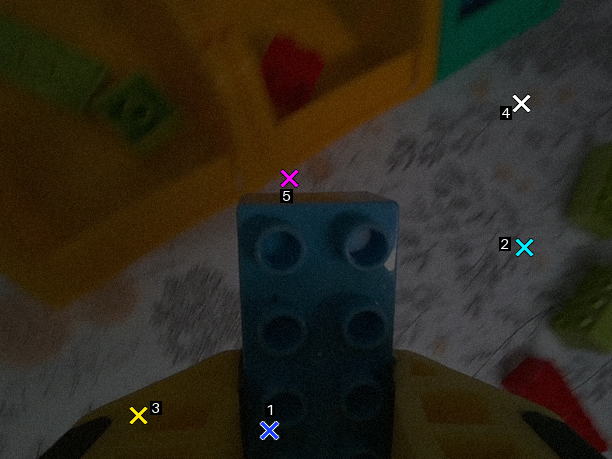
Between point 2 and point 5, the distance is 173 mm.
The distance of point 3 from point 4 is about 318 mm.
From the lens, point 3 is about 64 mm away.
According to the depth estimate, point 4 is 285 mm from the camera.
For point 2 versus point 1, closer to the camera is point 1.
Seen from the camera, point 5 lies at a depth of 238 mm.
